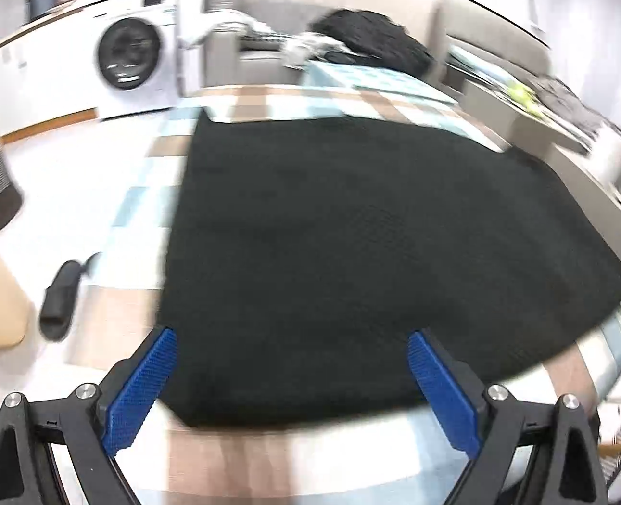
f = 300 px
<question>what depth is point (403,149) at
Reply in plain English.</question>
<answer>361 mm.</answer>
<question>what is distance of point (129,198) to the camera
Reply in plain English.</question>
<answer>Roughly 248 mm.</answer>
<question>Please report the distance between the lens and point (187,219). Reply in plain English.</question>
<answer>The depth is 219 mm.</answer>
